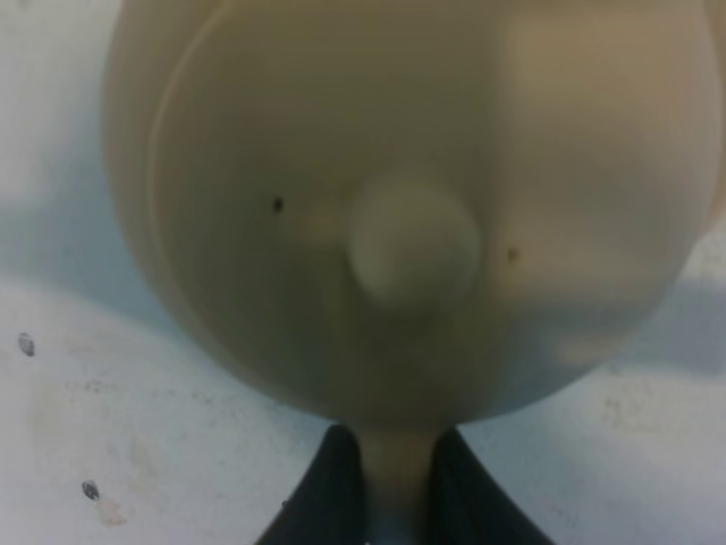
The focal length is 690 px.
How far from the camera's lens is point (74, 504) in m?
0.242

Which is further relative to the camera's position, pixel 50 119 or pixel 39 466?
pixel 39 466

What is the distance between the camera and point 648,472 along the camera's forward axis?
6.54 inches

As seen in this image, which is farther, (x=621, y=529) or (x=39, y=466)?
(x=39, y=466)

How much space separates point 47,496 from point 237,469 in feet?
0.274

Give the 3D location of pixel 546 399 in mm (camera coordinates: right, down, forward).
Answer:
(43, 31, 163)

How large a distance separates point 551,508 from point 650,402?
0.138 ft

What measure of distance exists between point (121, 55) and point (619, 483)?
0.153 m

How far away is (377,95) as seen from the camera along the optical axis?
91 mm

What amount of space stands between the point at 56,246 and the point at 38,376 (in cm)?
5.1

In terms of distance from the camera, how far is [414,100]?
91mm

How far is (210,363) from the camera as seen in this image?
0.632 feet

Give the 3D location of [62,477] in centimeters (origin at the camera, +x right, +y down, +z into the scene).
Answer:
(-10.2, 7.1, 23.7)

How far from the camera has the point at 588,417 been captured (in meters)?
0.164

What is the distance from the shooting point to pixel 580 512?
178 millimetres

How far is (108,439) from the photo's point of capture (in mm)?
220

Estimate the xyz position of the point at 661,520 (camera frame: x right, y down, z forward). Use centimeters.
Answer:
(7.3, 6.2, 17.1)

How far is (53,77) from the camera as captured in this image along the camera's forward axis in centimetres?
16.6

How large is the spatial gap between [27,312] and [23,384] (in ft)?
0.097
